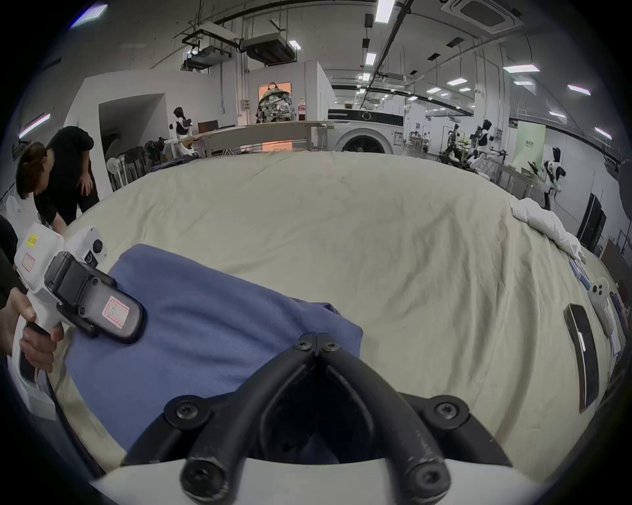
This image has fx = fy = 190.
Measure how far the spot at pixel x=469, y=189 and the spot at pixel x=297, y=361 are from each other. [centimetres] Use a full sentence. The spot at pixel x=469, y=189 and the spot at pixel x=297, y=361 sit about 61.3 cm from each other.
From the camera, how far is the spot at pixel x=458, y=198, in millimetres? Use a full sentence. The depth of the spot at pixel x=458, y=198 is 334 mm.
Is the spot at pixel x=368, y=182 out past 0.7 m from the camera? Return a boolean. false
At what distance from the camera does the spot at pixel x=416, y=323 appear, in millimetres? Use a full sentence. The camera sees the spot at pixel x=416, y=323 at a depth of 127 mm.
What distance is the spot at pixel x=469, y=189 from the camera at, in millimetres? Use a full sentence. The depth of the spot at pixel x=469, y=189 is 410 mm.
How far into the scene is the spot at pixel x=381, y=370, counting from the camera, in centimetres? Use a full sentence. Looking through the camera, the spot at pixel x=381, y=370 is about 10.3 cm away.
